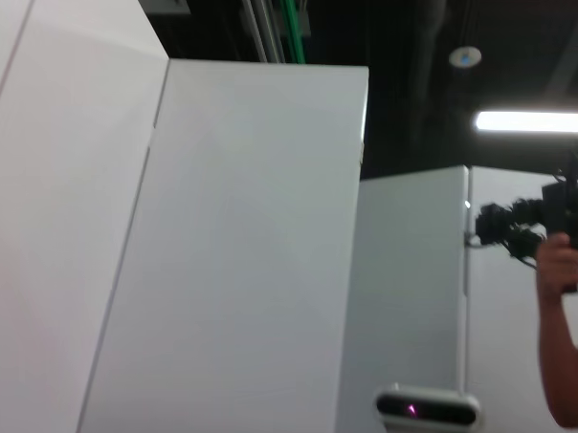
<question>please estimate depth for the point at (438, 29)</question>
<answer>From the lens, the point at (438, 29) is about 319.5 centimeters away.</answer>
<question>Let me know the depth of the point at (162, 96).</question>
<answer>Seen from the camera, the point at (162, 96) lies at a depth of 110.6 centimeters.</answer>
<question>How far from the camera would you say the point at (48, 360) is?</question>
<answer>The point at (48, 360) lies at roughly 81.5 centimeters from the camera.</answer>
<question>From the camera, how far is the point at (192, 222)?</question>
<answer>In camera coordinates, the point at (192, 222) has a depth of 100.9 centimeters.</answer>
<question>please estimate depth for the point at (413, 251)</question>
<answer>In camera coordinates, the point at (413, 251) has a depth of 151.4 centimeters.</answer>
